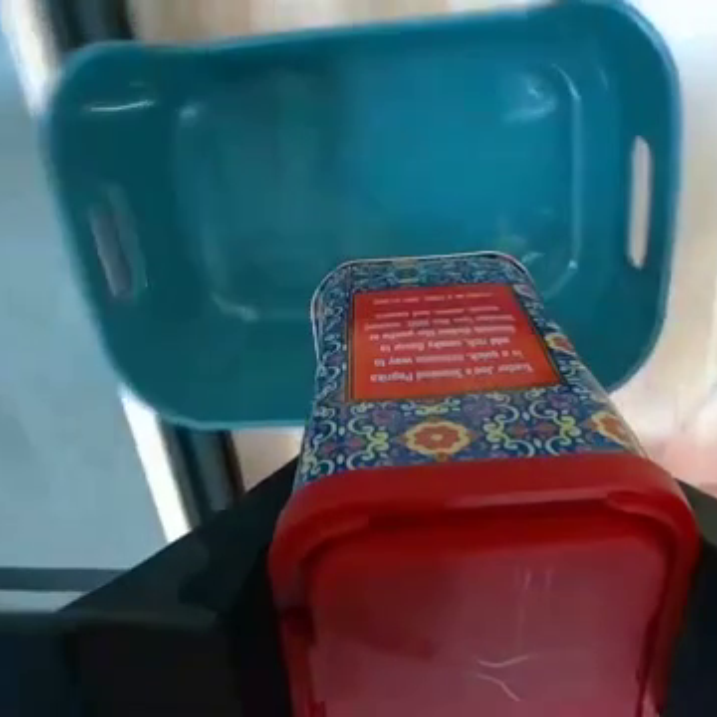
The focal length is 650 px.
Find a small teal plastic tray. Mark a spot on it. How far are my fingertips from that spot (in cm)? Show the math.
Where the fingertips would meet: pixel (465, 477), depth ≈ 11.0 cm
Small teal plastic tray: pixel (265, 158), depth ≈ 21.2 cm
Ahead = object depth - fingertip depth = 21.2 - 11.0 = 10.2 cm
Right of the fingertips ≈ -5.6 cm
Down from the fingertips ≈ -8.7 cm
Total distance = sqrt(ahead^2 + right^2 + down^2) = sqrt(10.2^2 + (-5.6)^2 + (-8.7)^2) = 14.5 cm
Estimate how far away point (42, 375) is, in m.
1.255
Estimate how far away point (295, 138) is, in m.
0.209
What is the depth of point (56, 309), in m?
1.194
